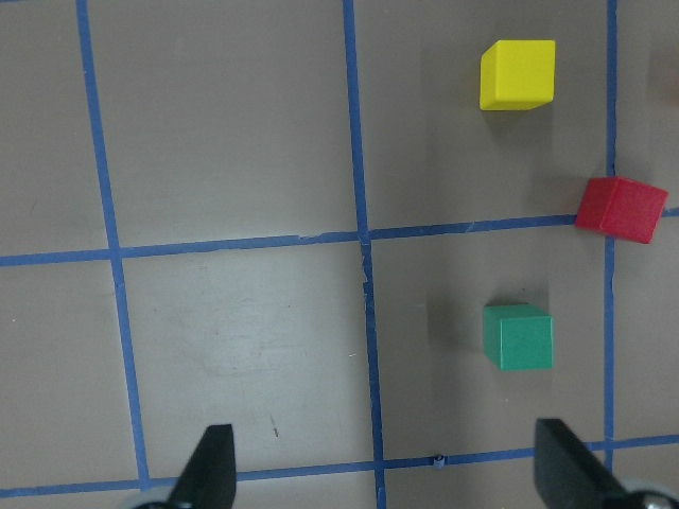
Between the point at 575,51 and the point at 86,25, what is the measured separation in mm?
454

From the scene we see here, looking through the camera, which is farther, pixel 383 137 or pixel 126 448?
pixel 126 448

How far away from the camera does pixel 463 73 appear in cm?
46.1

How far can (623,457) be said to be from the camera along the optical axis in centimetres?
51.8

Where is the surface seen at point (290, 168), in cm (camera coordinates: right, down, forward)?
(-5.2, -8.2, 46.8)

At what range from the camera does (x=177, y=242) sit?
0.475 meters

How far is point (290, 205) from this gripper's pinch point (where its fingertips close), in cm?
33.6

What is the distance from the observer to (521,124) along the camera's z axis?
0.469m

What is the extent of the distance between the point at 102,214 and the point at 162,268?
0.076 m

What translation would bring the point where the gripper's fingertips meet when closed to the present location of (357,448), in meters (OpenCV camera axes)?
(0.001, 0.143, 0.347)

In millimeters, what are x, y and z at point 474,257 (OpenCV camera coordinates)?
(129, 4, 485)

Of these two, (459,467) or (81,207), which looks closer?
(81,207)

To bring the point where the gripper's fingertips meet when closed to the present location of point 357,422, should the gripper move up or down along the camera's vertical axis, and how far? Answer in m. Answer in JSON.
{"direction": "down", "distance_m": 0.115}

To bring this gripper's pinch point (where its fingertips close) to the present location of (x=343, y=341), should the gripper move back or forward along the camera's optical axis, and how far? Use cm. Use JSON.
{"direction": "forward", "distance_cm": 33.2}

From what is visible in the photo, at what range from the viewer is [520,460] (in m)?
0.515

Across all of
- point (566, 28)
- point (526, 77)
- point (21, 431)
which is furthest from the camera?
point (21, 431)

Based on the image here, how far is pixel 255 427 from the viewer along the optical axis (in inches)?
19.76

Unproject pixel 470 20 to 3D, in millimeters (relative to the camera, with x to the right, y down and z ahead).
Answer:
(117, -216, 455)

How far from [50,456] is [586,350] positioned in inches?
22.00

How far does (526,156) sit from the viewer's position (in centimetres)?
47.3

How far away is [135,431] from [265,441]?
133 mm

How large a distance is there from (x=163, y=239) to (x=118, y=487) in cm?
26.5

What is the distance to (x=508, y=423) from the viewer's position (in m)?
0.509

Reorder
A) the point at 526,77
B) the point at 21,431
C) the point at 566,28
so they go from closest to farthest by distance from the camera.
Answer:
the point at 526,77, the point at 566,28, the point at 21,431

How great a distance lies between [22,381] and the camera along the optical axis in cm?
48.9

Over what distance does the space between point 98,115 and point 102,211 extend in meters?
0.090

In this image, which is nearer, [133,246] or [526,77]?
[526,77]
